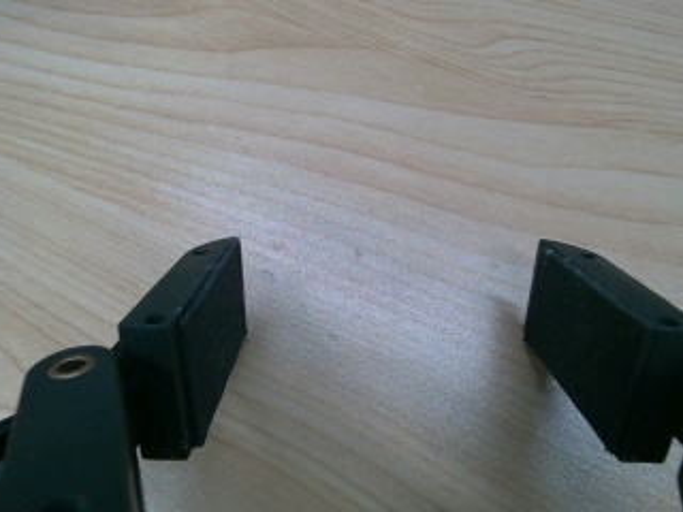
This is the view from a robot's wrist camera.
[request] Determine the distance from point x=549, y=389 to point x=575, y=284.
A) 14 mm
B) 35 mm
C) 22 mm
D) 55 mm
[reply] B) 35 mm
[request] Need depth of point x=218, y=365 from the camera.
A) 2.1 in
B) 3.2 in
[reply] B) 3.2 in
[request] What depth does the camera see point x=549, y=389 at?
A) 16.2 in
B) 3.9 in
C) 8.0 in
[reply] B) 3.9 in
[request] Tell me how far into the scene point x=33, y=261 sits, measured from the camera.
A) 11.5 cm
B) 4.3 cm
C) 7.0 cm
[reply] A) 11.5 cm
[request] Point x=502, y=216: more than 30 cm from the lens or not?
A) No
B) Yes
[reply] A) No
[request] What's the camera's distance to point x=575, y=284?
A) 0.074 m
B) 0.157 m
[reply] A) 0.074 m
